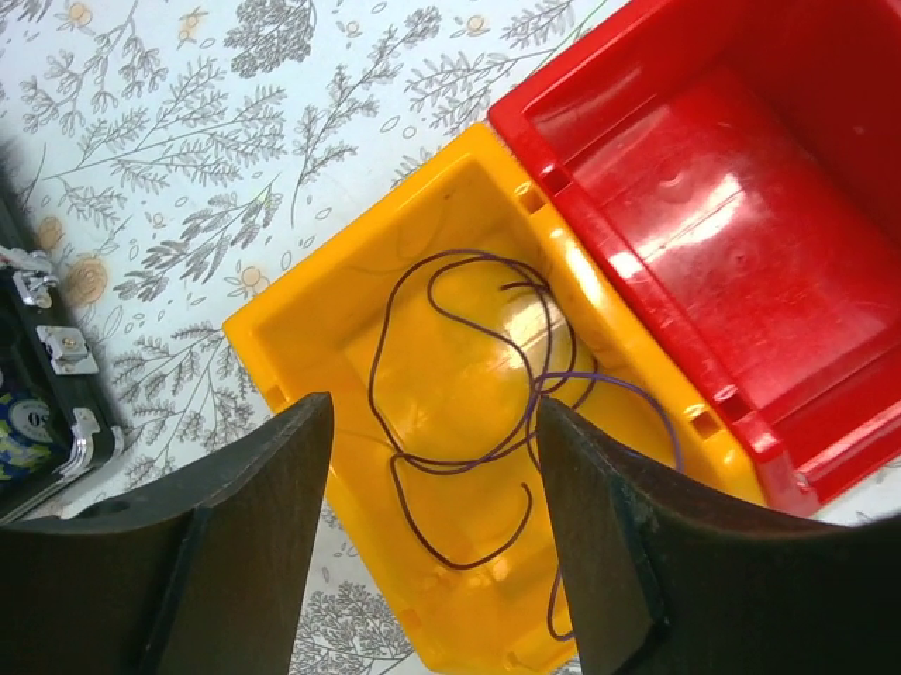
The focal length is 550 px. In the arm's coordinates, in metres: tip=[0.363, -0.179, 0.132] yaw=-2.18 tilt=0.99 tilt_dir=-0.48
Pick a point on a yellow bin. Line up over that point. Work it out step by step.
Yellow bin: at (452, 390)
Going straight down, the gripper lands at: (484, 405)
Gap right in the image ≈ -0.015 m
Gap up in the image ≈ 0.007 m
Image right, in the arm's axes = (cos(yaw), sin(yaw)) = (cos(-2.18), sin(-2.18)) = (-0.572, -0.820)
Image up, in the arm's axes = (-sin(yaw), cos(yaw)) = (0.820, -0.572)
Move = gap right × image right + gap up × image up = -0.015 × (-0.572, -0.820) + 0.007 × (0.820, -0.572) = (0.014, 0.008) m
Goal = tip + move = (0.363, -0.179) + (0.014, 0.008) = (0.377, -0.171) m
Length of the move = √(0.014² + 0.008²) = 0.016 m
Already lined up (within 0.02 m)? 0.016 < 0.02, so yes
